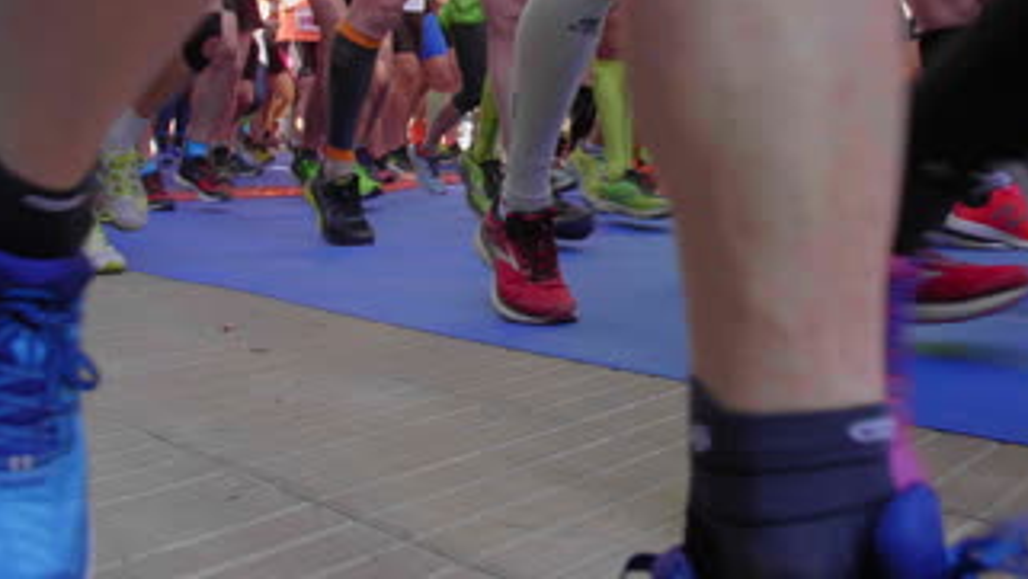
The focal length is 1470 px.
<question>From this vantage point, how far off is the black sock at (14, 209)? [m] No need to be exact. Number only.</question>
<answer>1.03</answer>
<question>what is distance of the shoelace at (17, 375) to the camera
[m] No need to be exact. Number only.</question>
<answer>1.04</answer>
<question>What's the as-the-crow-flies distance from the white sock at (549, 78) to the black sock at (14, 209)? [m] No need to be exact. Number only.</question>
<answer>1.17</answer>
